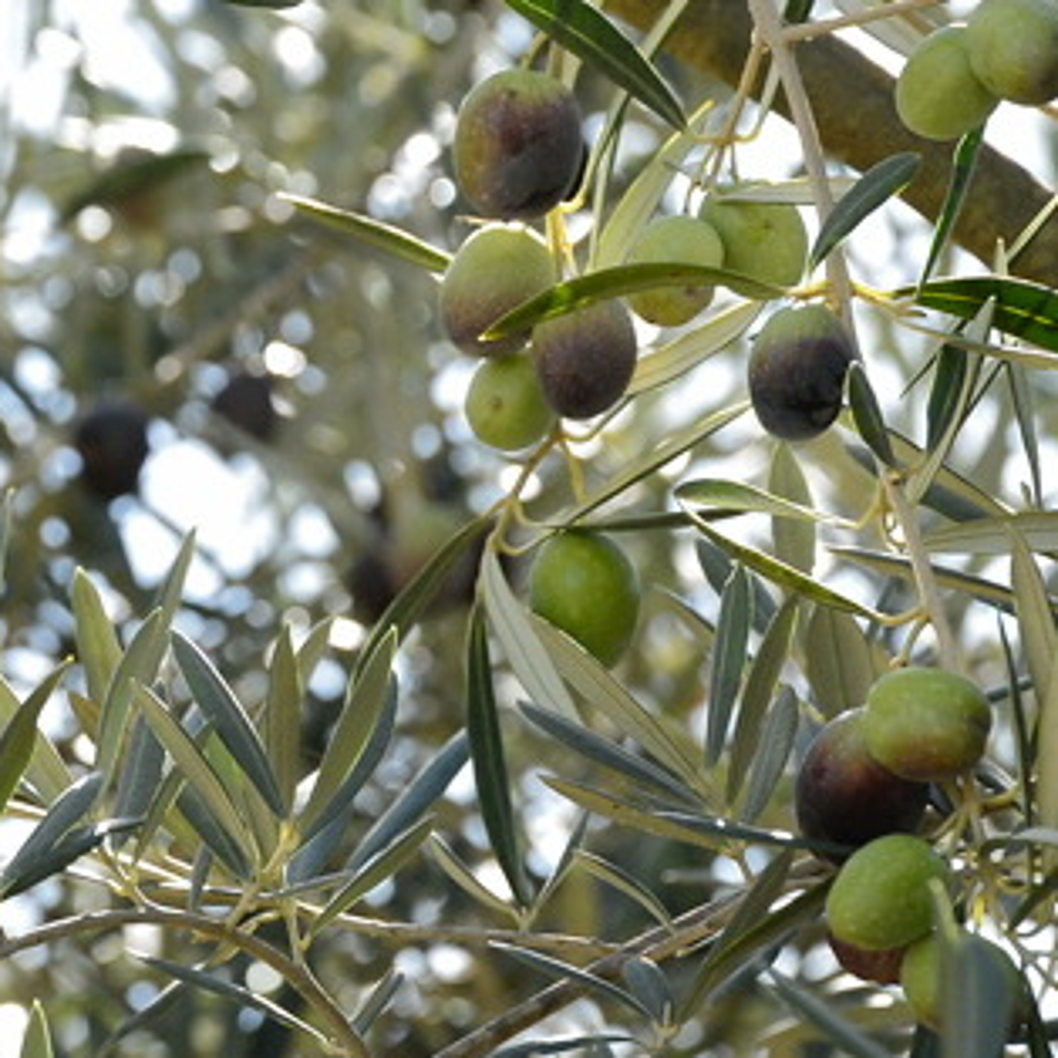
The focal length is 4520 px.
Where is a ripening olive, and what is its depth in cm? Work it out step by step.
Pixel: (517, 146)
Edge pixels: (507, 220), (530, 72)
Span in the image = √((530 − 507)² + (220 − 72)²) = 150 px
True span ≈ 2.2 cm
Distance = focal length × true span ÷ span in the image = 4520 × 2.2 ÷ 150 = 66.3 cm
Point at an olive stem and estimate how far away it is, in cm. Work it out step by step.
Pixel: (921, 574)
Edge pixels: (887, 473), (958, 672)
Span in the image = √((958 − 887)² + (672 − 473)²) = 211 px
True span ≈ 2.8 cm
Distance = focal length × true span ÷ span in the image = 4520 × 2.8 ÷ 211 = 60.0 cm
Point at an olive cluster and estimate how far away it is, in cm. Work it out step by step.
Pixel: (601, 335)
Edge pixels: (456, 183), (844, 395)
Span in the image = √((844 − 456)² + (395 − 183)²) = 442 px
True span ≈ 6.4 cm
Distance = focal length × true span ÷ span in the image = 4520 × 6.4 ÷ 442 = 65.4 cm
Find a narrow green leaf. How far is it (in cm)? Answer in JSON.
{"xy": [1046, 699], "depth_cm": 60.3}
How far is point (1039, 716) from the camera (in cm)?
60.9
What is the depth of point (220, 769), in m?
0.691
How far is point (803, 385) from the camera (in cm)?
62.5
